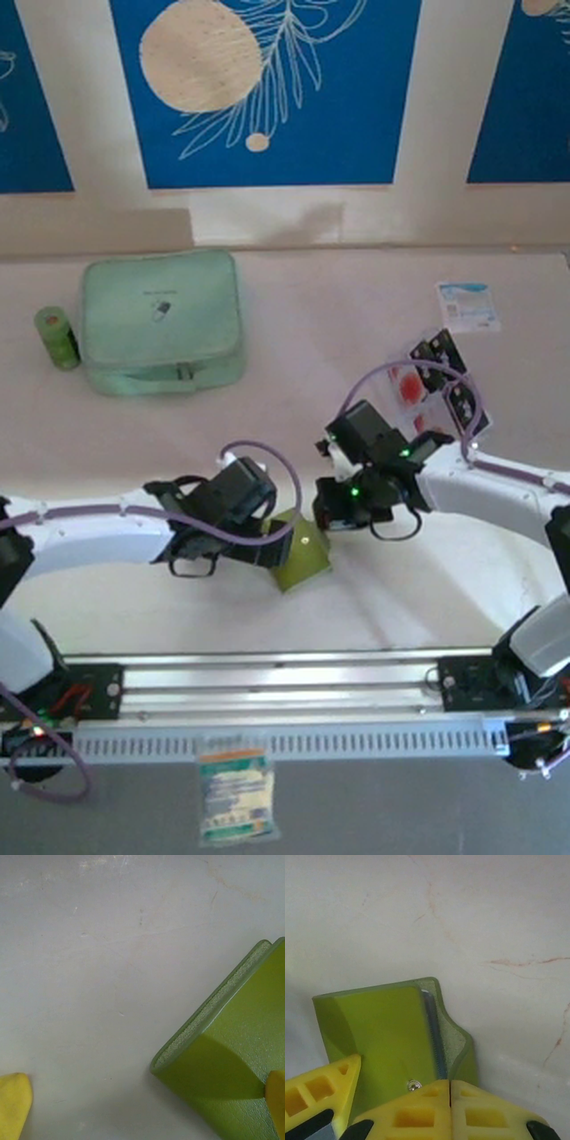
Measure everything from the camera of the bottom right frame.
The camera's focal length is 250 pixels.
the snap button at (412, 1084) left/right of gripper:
left
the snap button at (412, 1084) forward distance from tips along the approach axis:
2.3cm
